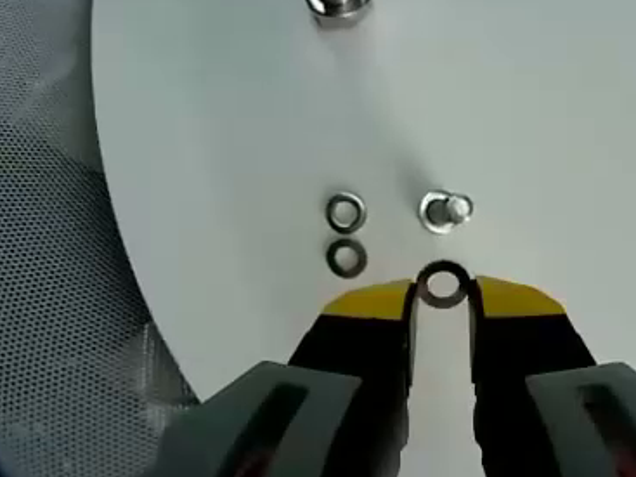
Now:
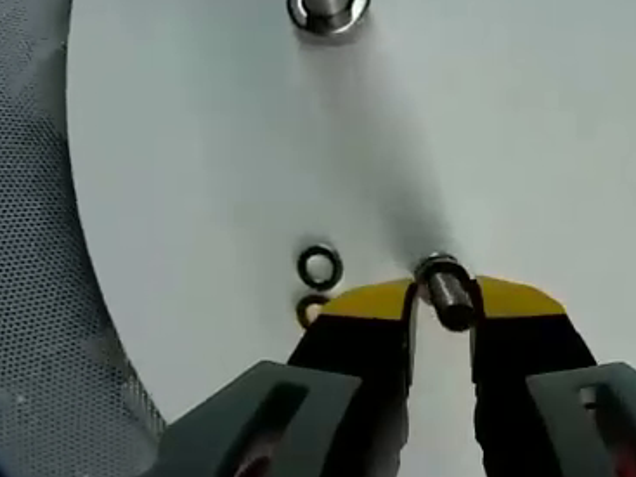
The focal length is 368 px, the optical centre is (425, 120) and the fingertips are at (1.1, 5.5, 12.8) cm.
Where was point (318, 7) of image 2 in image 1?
out of view
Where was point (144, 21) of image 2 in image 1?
[168, 19]
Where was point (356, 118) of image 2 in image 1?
[368, 88]
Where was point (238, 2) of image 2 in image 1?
out of view
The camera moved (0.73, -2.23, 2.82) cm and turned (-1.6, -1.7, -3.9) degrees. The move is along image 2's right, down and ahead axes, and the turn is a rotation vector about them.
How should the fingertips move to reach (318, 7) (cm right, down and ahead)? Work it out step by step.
Match in image 1: out of view, so can't triangulate
Estimated depth ≈ 13.9 cm
Right of the camera ≈ -4.3 cm
Down from the camera ≈ -4.5 cm
From the fingertips = (right, down, depth) − fingertips = (-4.3, -4.5, 13.9) − (1.1, 5.5, 12.8) = (-5.4, -10.0, 1.1) cm
Between the fingers? no
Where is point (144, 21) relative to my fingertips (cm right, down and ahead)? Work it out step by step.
Match in image 1: (168, 19)
Lens distortion: too large to triangulate
Estimated depth ≈ 15.6 cm
Right of the camera ≈ -15.7 cm
Down from the camera ≈ -5.5 cm
From the fingertips = (right, down, depth) − fingertips = (-15.7, -5.5, 15.6) − (1.1, 5.5, 12.8) = (-16.8, -11.0, 2.8) cm
Between the fingers? no
